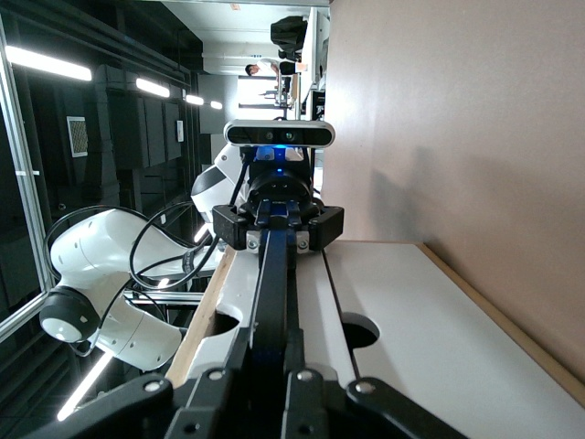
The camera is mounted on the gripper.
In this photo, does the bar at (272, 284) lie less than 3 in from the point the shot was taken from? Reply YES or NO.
NO
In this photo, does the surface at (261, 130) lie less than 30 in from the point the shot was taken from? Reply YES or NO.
YES
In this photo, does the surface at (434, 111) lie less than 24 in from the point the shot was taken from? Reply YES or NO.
YES
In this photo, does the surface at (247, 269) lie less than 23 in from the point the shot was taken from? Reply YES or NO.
YES
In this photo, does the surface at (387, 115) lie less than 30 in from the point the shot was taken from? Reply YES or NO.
YES
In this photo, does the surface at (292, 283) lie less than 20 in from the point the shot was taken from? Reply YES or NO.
YES
